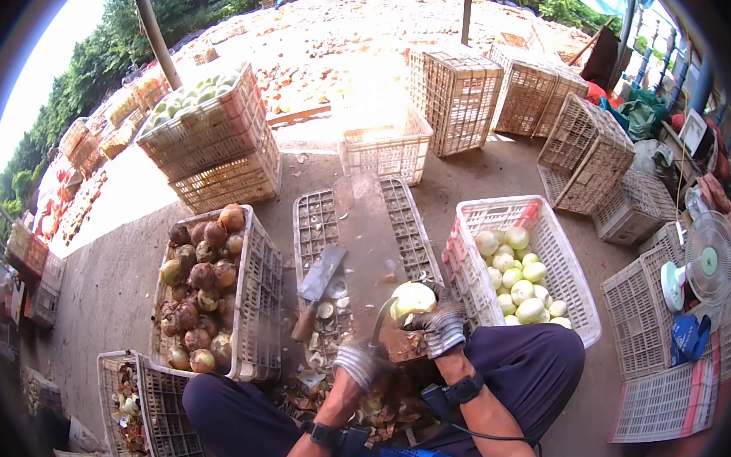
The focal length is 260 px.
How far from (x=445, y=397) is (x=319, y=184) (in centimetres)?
103.6

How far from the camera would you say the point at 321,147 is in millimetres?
1330

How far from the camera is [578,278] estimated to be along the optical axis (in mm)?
560

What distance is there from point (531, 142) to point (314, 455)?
6.008 ft

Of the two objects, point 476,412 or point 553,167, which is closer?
point 476,412

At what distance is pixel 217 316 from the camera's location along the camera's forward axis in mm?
662

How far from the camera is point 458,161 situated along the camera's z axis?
1222mm

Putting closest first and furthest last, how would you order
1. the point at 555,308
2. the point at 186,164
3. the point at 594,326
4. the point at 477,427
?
the point at 477,427 < the point at 594,326 < the point at 555,308 < the point at 186,164

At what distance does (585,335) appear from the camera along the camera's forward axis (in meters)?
0.51

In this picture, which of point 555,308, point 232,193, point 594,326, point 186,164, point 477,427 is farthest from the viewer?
point 232,193

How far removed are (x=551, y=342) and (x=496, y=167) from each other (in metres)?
1.08

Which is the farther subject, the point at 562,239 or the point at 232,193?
the point at 232,193

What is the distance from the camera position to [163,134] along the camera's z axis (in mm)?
703

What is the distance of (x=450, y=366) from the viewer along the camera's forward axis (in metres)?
0.33

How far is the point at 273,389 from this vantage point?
64.2 centimetres

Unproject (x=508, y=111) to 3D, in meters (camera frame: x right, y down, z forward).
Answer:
(0.813, -0.689, 1.190)

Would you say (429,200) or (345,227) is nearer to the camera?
(345,227)

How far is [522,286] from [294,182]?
105.7cm

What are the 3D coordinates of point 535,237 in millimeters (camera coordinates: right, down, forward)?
(616, 21, 776)

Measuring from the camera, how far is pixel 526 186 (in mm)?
1133

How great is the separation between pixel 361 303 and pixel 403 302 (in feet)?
0.57

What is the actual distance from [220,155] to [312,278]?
68.1cm

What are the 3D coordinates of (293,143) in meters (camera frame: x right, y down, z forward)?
(-0.403, -0.485, 1.353)
